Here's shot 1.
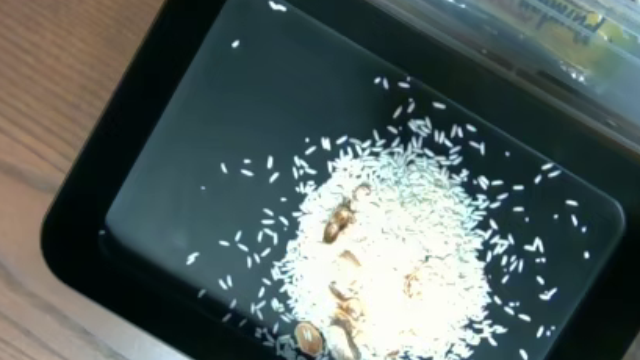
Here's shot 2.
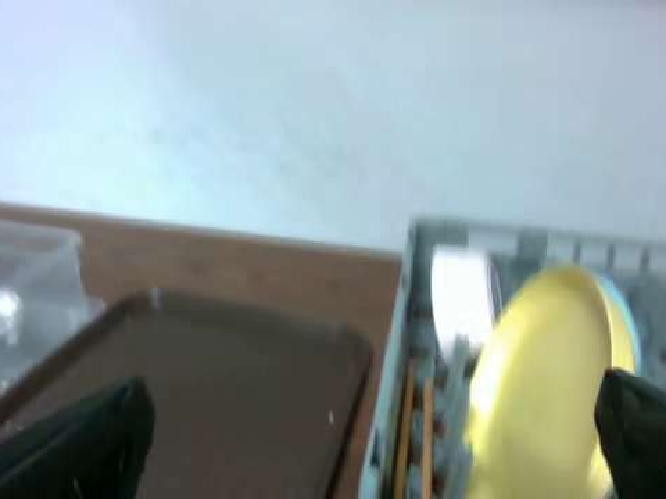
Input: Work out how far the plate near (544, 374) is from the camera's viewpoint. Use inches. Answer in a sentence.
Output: The camera sees the plate near (544, 374) at a depth of 12.3 inches.
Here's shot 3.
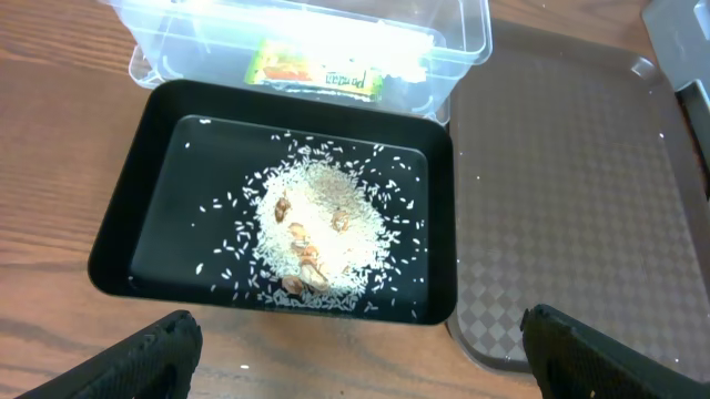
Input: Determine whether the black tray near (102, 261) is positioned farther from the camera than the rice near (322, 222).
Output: no
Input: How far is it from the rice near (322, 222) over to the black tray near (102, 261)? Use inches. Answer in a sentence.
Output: The rice near (322, 222) and the black tray near (102, 261) are 6.6 inches apart.
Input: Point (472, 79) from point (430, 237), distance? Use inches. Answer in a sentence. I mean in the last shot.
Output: A string stretched from point (472, 79) to point (430, 237) would measure 8.2 inches.
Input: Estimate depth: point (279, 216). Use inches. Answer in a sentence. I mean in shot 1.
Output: Measured from the camera, point (279, 216) is 10.8 inches away.
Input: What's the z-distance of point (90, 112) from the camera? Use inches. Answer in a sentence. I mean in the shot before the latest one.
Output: Point (90, 112) sits 26.4 inches from the camera.
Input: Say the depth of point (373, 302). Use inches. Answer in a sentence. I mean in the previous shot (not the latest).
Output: Point (373, 302) is at a depth of 21.9 inches.
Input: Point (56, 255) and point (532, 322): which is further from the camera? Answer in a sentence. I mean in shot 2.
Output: Of point (56, 255) and point (532, 322), the more remote from the camera is point (56, 255).
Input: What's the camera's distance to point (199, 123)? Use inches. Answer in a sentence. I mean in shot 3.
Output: As far as I can tell, point (199, 123) is 13.5 inches from the camera.
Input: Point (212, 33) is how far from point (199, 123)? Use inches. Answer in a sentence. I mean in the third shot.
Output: distance from point (199, 123) to point (212, 33) is roughly 3.4 inches
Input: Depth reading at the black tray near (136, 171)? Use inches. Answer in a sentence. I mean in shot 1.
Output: The z-distance from the camera to the black tray near (136, 171) is 10.9 inches.
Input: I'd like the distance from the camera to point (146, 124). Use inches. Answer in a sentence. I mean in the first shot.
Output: The estimated depth of point (146, 124) from the camera is 10.6 inches.
